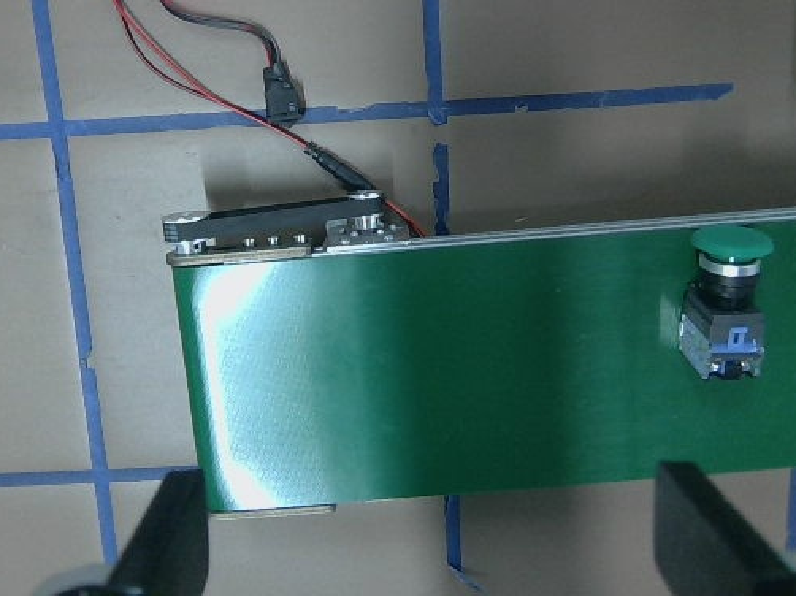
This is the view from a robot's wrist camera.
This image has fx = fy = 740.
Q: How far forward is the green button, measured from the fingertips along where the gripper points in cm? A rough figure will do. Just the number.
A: 24
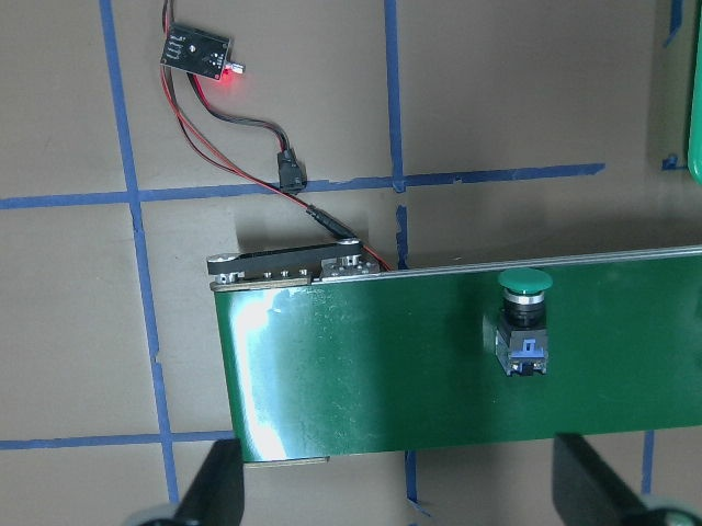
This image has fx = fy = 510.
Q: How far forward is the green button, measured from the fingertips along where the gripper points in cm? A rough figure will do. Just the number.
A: 22
